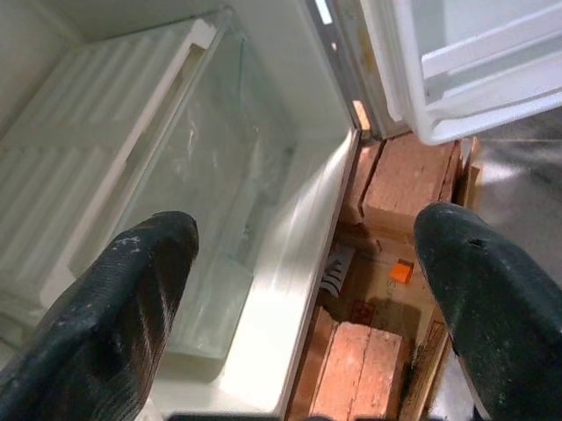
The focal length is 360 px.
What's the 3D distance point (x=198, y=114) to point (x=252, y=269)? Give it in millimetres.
about 221 millimeters

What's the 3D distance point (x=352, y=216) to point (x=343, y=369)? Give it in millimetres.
about 227 millimeters

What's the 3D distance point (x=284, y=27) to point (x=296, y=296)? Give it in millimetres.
about 316 millimeters

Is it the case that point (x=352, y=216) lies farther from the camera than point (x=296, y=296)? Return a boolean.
true

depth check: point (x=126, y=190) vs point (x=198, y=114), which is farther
point (x=198, y=114)

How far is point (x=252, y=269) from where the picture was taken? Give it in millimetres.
about 497 millimeters

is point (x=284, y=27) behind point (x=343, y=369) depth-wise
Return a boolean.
false

